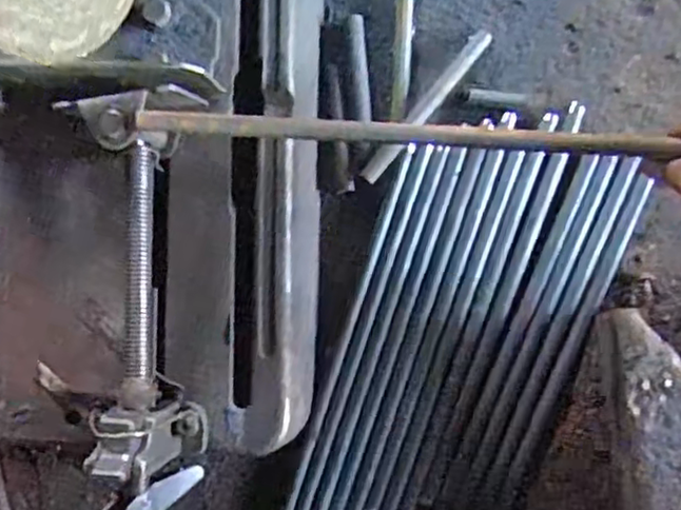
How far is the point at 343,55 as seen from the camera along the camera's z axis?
527 millimetres

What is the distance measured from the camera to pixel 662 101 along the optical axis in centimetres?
51.4

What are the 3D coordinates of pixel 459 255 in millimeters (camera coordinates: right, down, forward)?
(87, 0, 515)

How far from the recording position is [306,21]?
497 millimetres

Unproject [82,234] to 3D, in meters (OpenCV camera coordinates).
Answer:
(-0.180, -0.014, 0.493)

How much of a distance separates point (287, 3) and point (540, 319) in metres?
0.28

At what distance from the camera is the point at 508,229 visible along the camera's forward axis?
0.51 metres

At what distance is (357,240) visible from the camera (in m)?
0.53

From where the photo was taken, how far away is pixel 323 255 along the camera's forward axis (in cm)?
53.4

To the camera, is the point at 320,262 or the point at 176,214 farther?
the point at 320,262

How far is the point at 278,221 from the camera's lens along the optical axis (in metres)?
0.47

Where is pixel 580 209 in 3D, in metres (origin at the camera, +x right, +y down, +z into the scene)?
(0.173, -0.033, 0.507)

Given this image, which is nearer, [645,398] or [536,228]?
[645,398]

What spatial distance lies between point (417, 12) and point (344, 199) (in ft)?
0.49

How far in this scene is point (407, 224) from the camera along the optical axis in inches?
20.43

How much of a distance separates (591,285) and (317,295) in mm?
199

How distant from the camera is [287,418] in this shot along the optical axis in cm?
47.4

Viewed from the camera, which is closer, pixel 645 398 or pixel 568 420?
pixel 645 398

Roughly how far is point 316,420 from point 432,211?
0.18 metres

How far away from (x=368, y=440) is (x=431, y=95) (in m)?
0.26

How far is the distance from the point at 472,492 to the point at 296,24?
1.158 ft
